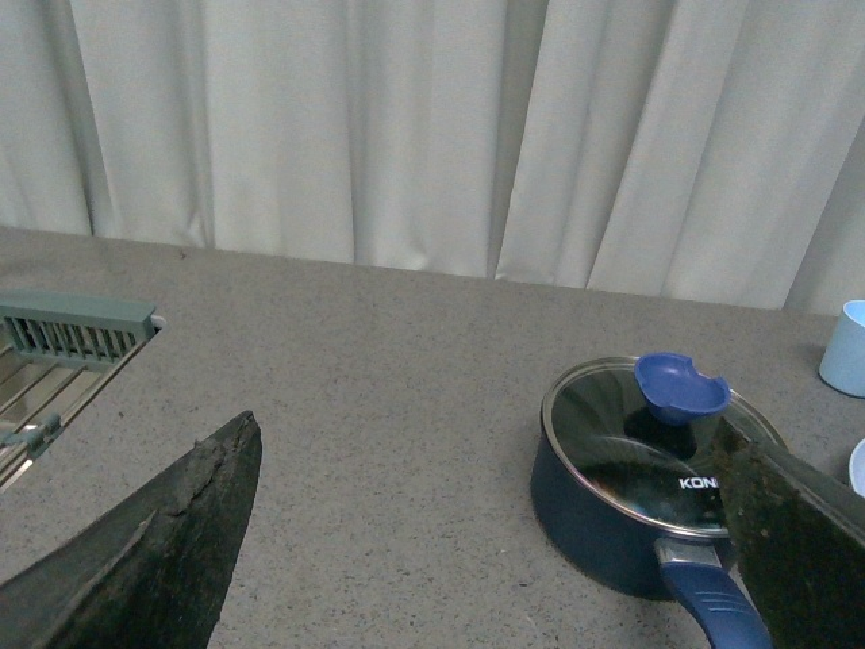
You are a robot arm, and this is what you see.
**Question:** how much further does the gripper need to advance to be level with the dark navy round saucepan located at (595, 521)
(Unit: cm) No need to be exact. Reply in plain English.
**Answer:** Projected onto the approach axis, the distance from the fingertips to the dark navy round saucepan located at (595, 521) comes to 16 centimeters.

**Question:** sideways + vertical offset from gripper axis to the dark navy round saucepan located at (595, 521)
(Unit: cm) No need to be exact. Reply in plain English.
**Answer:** In its own frame, the gripper should go toward the dark navy round saucepan located at (595, 521) by 9 centimeters right and 21 centimeters down.

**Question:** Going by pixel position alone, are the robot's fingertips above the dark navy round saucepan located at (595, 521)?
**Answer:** Yes.

